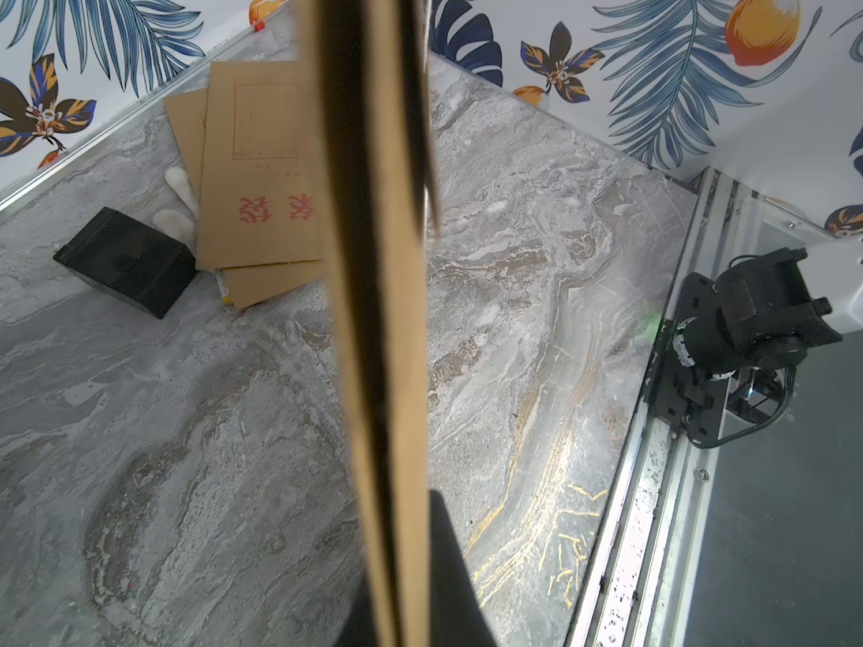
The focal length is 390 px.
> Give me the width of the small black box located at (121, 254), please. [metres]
0.070 metres
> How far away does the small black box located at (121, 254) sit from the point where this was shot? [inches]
15.1 inches
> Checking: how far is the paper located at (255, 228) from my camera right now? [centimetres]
45.2 centimetres
